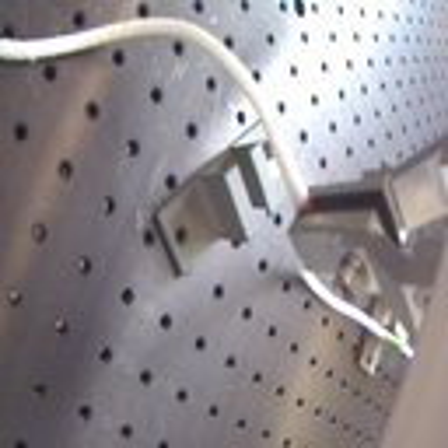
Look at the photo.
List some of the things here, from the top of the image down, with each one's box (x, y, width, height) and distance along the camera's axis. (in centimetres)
- metal bracket: [154, 126, 126, 150]; 17.7 cm
- white cable: [301, 270, 112, 87]; 25.1 cm
- metal bracket: [360, 298, 32, 76]; 30.1 cm

